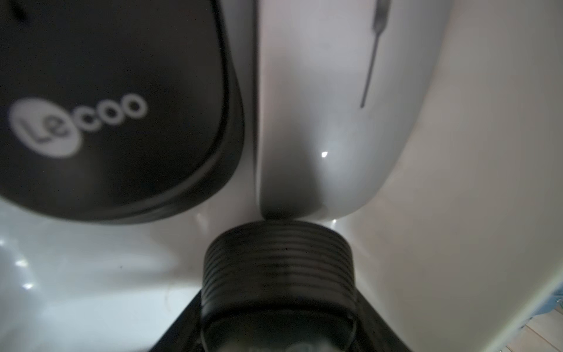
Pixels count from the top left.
In camera coordinates, the spot at 100,291 has a depth of 8 centimeters.
The image puts the spot at 83,299 at a depth of 8 centimeters.
Between the spot at 83,299 and the spot at 46,220, the distance is 3 centimeters.
Comparing the spot at 134,338 and the spot at 46,220, the more distant object is the spot at 134,338.
